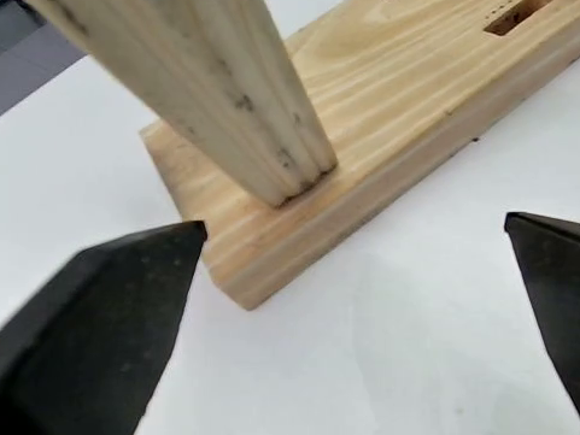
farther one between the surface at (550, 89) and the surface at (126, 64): The surface at (550, 89)
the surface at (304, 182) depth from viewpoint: 0.160 metres
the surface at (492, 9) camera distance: 0.190 metres
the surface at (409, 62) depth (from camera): 0.190 metres
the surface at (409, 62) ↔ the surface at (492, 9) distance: 0.056 metres
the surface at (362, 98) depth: 0.187 metres
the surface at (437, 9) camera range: 0.210 metres
